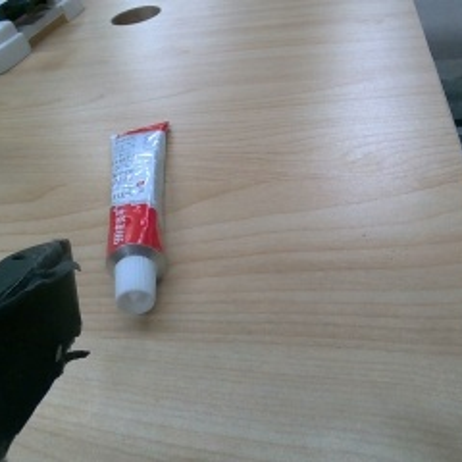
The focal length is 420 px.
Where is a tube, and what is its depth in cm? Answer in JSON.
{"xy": [137, 262], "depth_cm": 14.8}
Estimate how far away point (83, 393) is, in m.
0.137
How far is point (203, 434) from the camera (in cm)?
12.1
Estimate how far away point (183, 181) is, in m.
0.207
